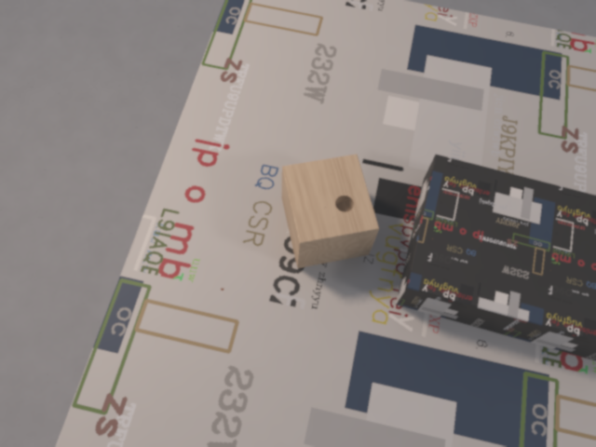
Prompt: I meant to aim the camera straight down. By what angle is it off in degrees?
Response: about 25 degrees

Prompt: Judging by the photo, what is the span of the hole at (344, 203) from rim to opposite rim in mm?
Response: about 16 mm

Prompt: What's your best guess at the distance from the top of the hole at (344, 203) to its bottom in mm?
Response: about 13 mm

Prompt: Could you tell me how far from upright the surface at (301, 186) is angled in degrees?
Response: about 90 degrees

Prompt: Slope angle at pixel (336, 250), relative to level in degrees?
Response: about 90 degrees

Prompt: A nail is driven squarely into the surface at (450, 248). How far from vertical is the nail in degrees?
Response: about 0 degrees

